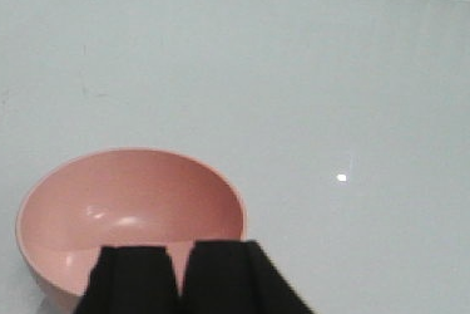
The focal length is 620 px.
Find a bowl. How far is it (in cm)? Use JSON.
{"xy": [123, 197], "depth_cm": 41.1}
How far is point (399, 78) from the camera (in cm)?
62.5
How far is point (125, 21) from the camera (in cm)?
73.2
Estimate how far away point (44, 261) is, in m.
0.367
